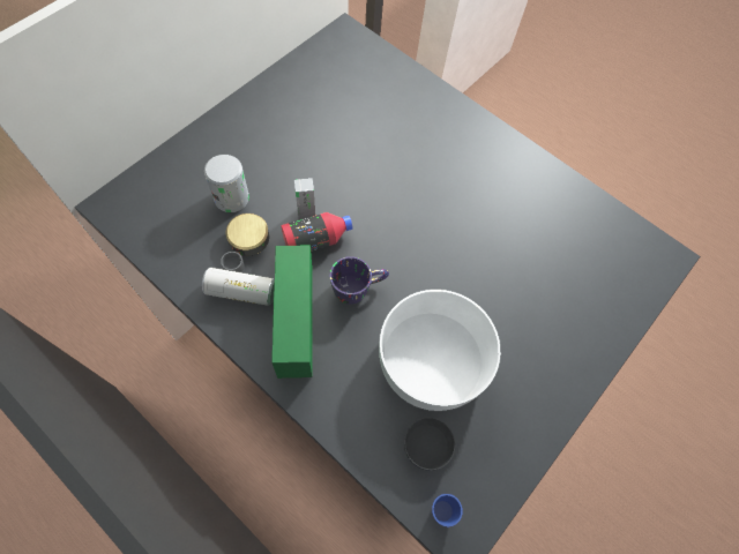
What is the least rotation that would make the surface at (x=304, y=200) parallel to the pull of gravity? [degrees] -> 0
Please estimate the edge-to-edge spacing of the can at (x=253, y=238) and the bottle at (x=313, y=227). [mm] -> 27
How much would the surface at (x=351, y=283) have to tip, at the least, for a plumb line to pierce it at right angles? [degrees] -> 1
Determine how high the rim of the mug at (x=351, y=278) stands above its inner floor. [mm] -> 64
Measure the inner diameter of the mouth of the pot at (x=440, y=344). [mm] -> 209
